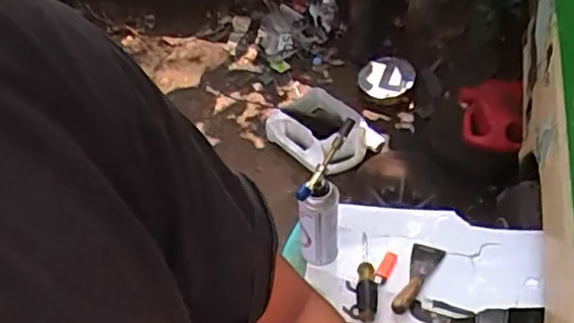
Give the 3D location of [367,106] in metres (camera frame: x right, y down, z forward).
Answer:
(0.250, -0.170, 1.921)

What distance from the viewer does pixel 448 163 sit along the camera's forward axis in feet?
5.41

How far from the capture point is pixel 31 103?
0.22m

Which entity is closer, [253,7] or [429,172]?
[429,172]

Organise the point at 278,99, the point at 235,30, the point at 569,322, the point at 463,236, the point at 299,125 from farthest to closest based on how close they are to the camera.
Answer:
the point at 235,30
the point at 278,99
the point at 299,125
the point at 463,236
the point at 569,322

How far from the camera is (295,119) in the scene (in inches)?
72.45

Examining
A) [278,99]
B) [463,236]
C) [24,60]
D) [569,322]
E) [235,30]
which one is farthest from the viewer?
[235,30]

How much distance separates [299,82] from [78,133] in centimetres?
181.5

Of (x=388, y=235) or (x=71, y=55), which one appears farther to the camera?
(x=388, y=235)

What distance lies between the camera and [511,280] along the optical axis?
100.6cm

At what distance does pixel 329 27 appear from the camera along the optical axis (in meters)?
2.19

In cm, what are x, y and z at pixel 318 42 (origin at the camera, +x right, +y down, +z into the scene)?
(10.9, -41.7, 216.7)

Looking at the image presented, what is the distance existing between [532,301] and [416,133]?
2.996 ft

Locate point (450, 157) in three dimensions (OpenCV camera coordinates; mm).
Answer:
(439, -12, 1664)

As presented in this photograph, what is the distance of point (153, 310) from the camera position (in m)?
0.24

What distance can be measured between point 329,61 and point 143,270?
1.90 m

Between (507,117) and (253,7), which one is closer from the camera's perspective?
(507,117)

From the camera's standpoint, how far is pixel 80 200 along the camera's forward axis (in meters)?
0.22

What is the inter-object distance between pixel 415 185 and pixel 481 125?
23.6cm

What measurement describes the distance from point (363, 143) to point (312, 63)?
1.636 ft

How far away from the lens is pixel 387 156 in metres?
1.68

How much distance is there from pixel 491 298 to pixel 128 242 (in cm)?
87.3

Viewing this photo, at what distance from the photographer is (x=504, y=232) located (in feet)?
3.48
